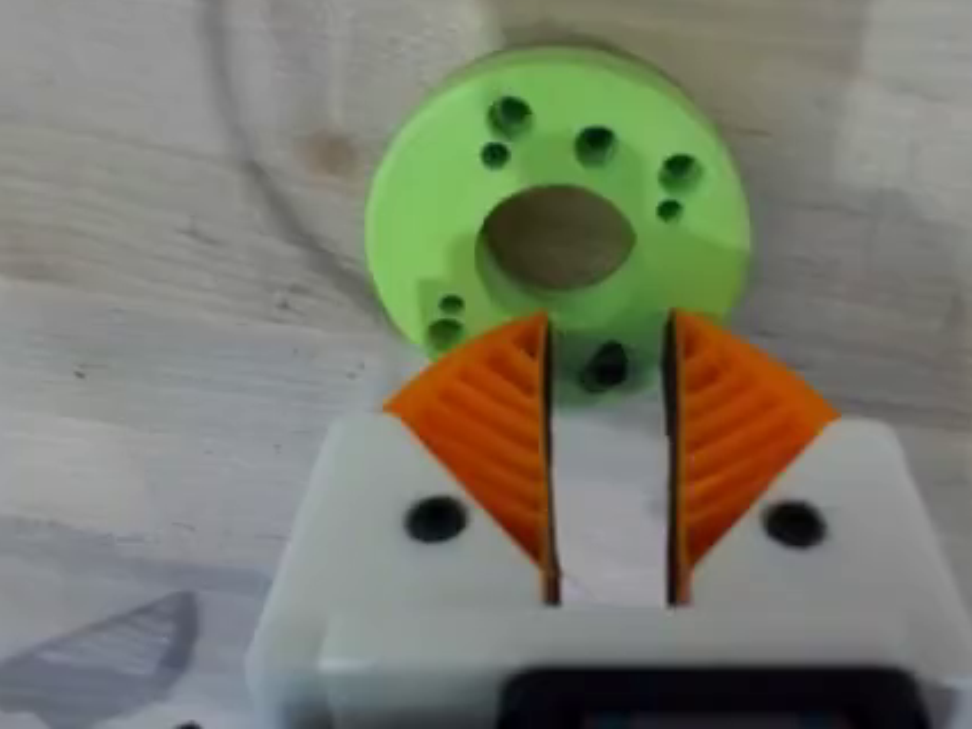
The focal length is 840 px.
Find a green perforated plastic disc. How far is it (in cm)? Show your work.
Location: (555, 120)
Endpoints: (384, 158), (743, 276)
Size in pixels = √((743 − 384)² + (276 − 158)²) = 378 px
True size ≈ 8.5 cm
Distance from the camera = focal length × true size / size in pixels = 840 × 8.5 / 378 = 18.9 cm
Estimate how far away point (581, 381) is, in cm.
21.6
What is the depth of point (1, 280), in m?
0.223
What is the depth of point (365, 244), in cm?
21.6
